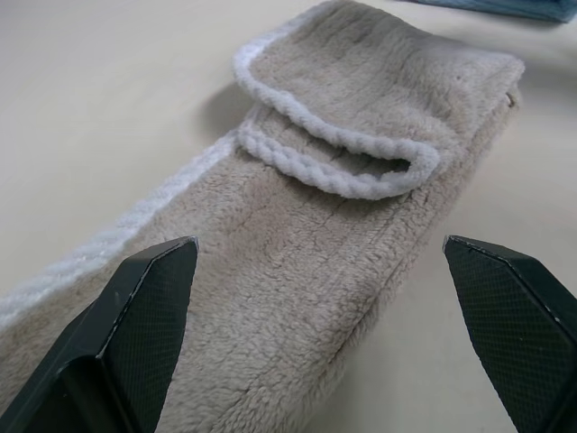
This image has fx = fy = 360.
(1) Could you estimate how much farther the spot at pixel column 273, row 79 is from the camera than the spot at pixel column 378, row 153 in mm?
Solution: 31
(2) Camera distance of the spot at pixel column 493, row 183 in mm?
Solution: 160
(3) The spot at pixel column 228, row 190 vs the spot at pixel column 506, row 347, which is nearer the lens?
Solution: spot at pixel column 506, row 347
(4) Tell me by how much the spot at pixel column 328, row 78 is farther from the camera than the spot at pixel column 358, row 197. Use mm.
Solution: 35
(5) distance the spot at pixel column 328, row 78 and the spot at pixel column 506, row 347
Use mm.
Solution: 141
